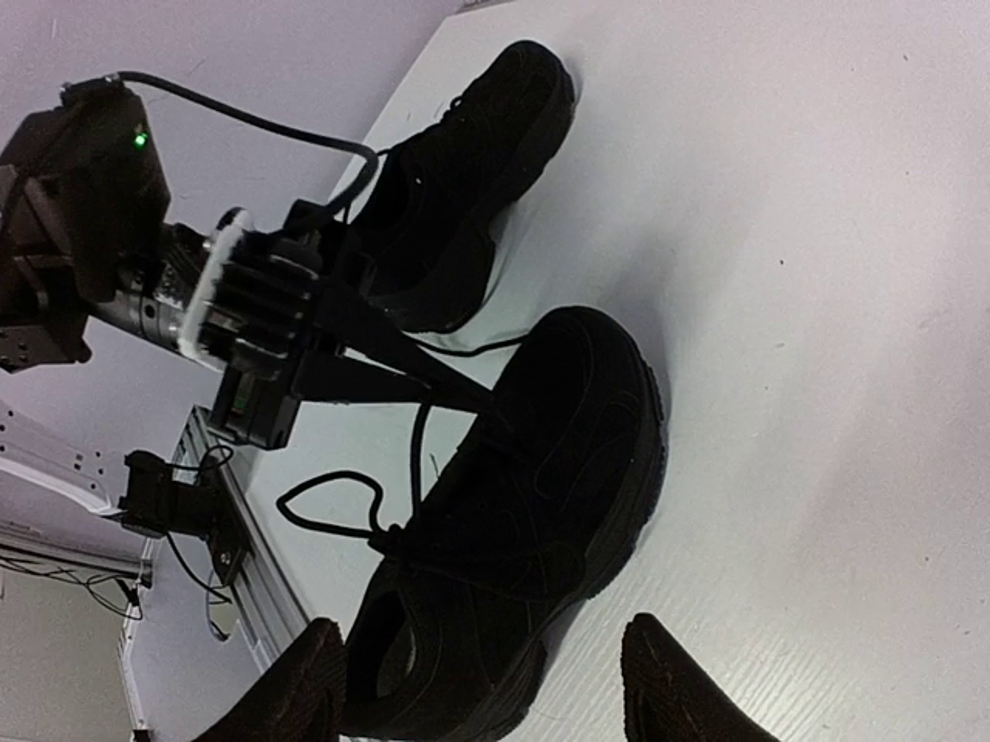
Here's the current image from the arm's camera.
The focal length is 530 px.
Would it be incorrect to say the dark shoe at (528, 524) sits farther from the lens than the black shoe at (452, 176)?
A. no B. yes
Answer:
B. yes
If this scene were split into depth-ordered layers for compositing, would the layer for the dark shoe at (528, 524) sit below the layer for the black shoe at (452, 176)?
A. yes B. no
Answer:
B. no
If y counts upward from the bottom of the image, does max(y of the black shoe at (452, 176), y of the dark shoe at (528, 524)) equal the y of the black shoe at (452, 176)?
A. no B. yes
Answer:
B. yes
